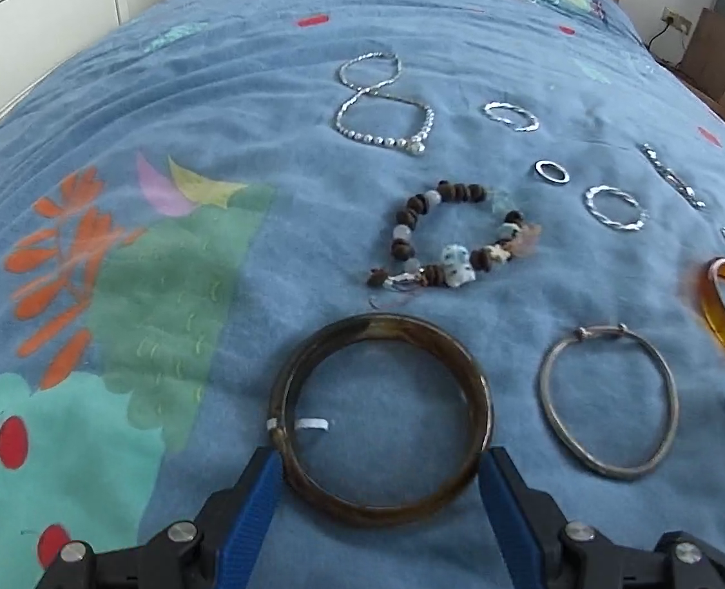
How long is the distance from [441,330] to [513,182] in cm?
11.1

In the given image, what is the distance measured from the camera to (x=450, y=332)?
0.476ft

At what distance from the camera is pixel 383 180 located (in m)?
0.193

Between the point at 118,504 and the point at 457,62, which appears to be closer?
the point at 118,504

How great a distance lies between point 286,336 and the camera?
0.142m

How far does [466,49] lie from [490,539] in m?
0.404

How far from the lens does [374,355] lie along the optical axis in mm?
140

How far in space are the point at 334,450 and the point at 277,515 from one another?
2.8cm

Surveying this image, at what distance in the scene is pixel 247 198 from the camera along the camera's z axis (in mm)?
184

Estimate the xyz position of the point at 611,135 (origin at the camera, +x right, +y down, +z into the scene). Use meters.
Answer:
(0.199, -0.139, 0.259)

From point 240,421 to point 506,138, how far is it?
0.727 feet

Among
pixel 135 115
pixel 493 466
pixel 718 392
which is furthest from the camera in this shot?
pixel 135 115

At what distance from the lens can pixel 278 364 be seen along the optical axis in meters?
0.136

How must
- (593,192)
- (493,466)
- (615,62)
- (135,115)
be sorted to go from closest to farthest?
(493,466) < (593,192) < (135,115) < (615,62)

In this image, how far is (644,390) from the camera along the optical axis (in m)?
0.133

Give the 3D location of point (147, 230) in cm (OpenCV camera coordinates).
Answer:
(-10.6, -3.5, 17.3)

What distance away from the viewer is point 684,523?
0.097 meters

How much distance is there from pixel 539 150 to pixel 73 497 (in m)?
0.301

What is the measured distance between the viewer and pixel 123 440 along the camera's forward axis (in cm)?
11.6

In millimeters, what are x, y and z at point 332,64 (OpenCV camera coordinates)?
(-26, -188, 282)

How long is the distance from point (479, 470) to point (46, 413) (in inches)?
6.70

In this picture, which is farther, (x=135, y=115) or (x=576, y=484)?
(x=135, y=115)

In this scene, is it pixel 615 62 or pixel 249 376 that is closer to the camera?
pixel 249 376
